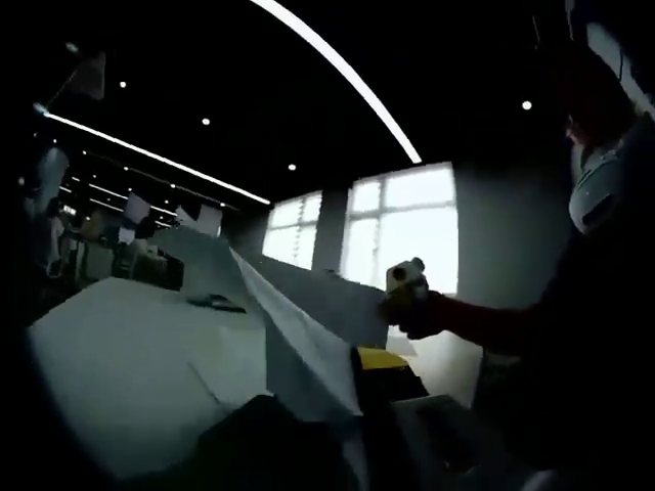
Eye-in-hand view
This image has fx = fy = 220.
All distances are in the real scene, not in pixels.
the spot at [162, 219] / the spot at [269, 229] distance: 3.7 m
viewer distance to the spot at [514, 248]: 1.8 m
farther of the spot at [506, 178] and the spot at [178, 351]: the spot at [506, 178]
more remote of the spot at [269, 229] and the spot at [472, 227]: the spot at [269, 229]
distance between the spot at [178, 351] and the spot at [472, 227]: 2.7 m
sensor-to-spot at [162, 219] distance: 4.6 m
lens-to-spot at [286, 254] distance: 4.2 m
